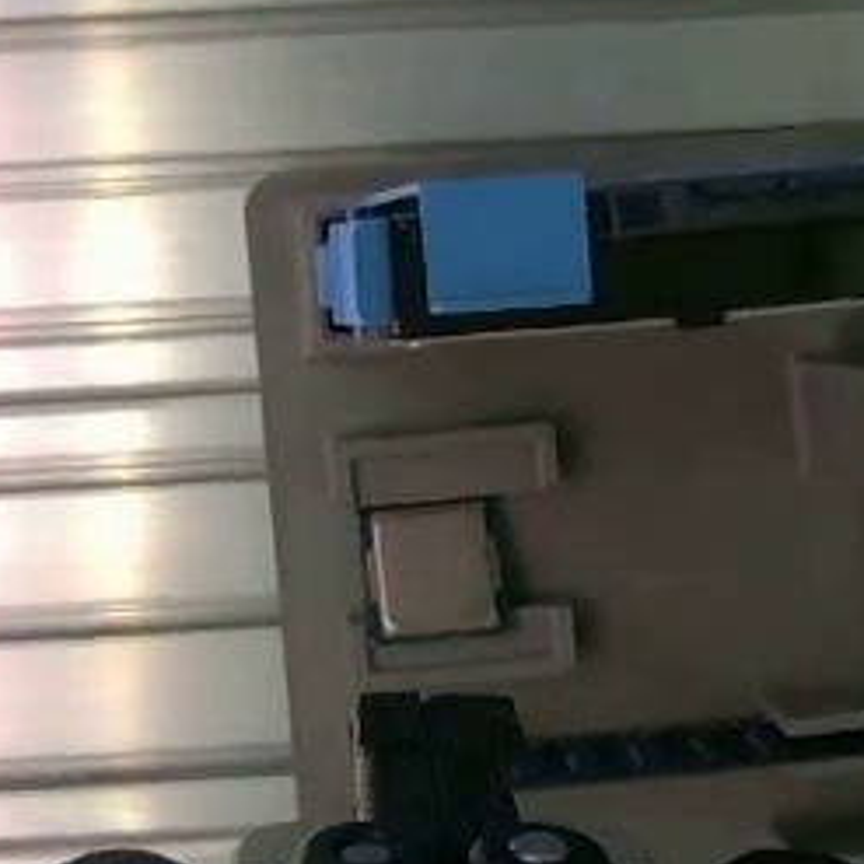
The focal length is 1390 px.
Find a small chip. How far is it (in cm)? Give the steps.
Location: (435, 578)
Endpoints: (429, 508), (440, 637)
Span in pixels = √((440 − 429)² + (637 − 508)²) = 129 px
Actual span ≈ 3.3 cm
Depth = focal length × actual span ÷ span in pixels = 1390 × 3.3 ÷ 129 = 35.6 cm
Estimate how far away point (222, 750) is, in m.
0.37
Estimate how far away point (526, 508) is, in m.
0.37
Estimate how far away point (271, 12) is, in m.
0.38
